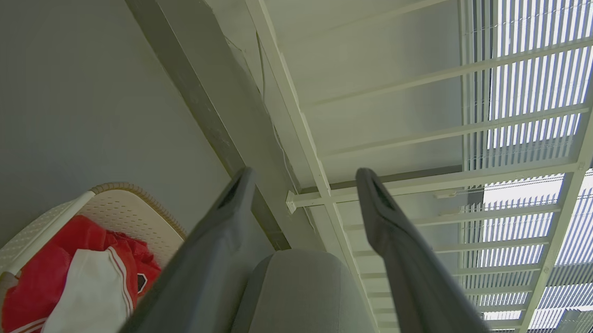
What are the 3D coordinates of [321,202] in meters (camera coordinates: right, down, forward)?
(0.098, 0.141, 1.027)

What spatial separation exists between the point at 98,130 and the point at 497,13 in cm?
107.2

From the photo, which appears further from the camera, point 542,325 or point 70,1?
point 542,325

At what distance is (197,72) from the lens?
649mm

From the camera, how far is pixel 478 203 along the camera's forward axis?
3.340 feet

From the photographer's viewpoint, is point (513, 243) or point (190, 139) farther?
point (513, 243)

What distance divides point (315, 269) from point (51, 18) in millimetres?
774

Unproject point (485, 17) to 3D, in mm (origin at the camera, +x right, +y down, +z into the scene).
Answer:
(564, -446, 740)

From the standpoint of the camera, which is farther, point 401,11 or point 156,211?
point 401,11

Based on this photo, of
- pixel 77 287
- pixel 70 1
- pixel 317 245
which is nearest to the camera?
pixel 77 287

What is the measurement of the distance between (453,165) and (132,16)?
3.826 ft

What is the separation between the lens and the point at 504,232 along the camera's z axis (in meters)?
1.04

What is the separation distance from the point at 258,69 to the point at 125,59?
0.48 m

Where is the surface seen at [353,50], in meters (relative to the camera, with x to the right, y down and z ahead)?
(0.200, -0.415, 0.906)

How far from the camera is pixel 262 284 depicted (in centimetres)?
71.6

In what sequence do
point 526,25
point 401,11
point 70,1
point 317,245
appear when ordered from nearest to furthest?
1. point 70,1
2. point 401,11
3. point 526,25
4. point 317,245

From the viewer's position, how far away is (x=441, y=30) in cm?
82.7

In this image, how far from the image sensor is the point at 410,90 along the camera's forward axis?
95.7 cm

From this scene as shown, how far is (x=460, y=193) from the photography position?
1.02 m

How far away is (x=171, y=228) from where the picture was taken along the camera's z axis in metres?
0.43

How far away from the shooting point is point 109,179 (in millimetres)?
470

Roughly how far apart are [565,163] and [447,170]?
356 mm

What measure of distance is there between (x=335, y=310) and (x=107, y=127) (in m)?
0.64
